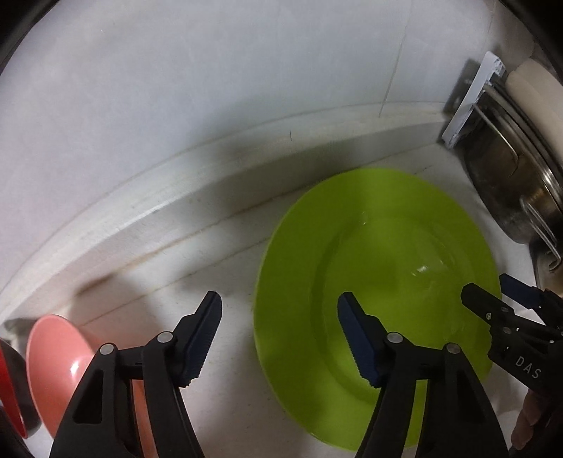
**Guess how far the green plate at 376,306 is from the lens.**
I'd estimate 5.2in.

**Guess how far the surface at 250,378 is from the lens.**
I'd estimate 4.4in.

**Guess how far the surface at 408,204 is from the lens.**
I'd estimate 6.1in.

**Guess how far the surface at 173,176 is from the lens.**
I'd estimate 4.4in.

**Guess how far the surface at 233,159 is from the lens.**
I'd estimate 4.8in.

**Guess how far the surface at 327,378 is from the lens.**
I'd estimate 4.1in.

